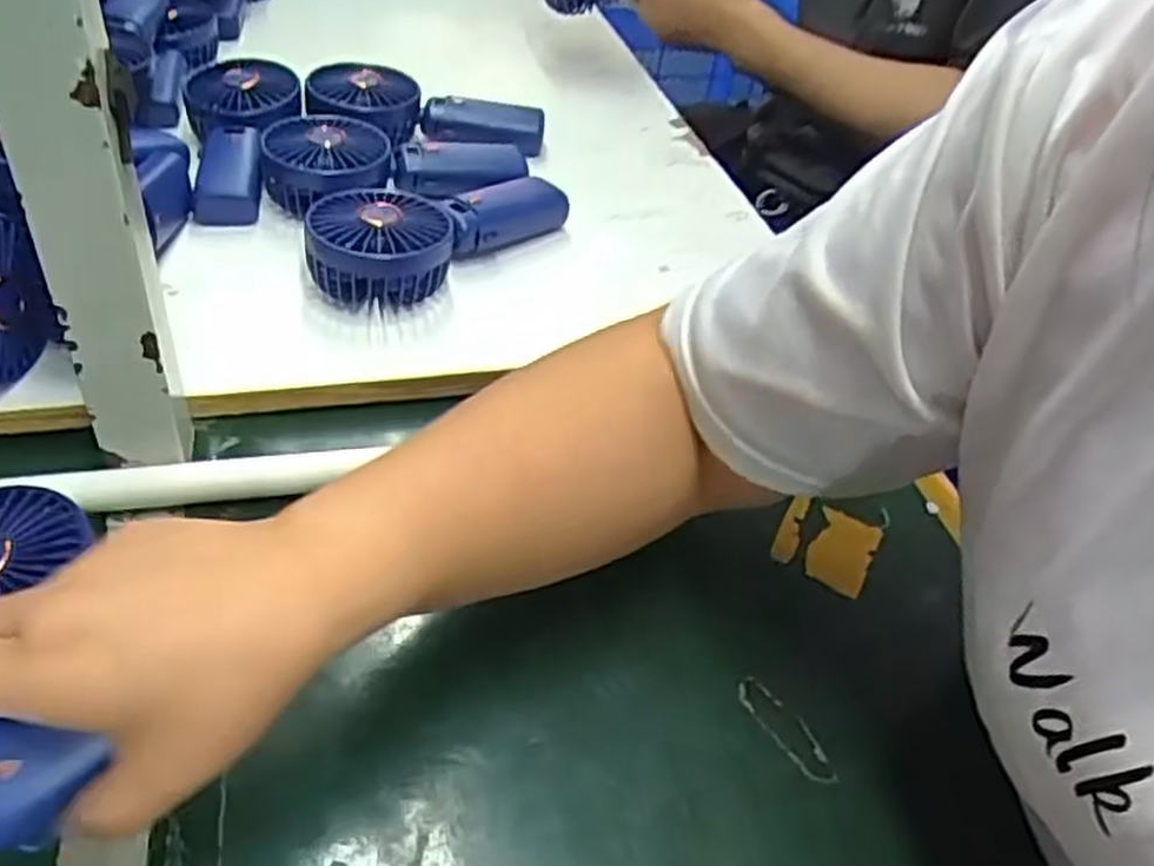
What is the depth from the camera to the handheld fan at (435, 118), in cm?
70.7
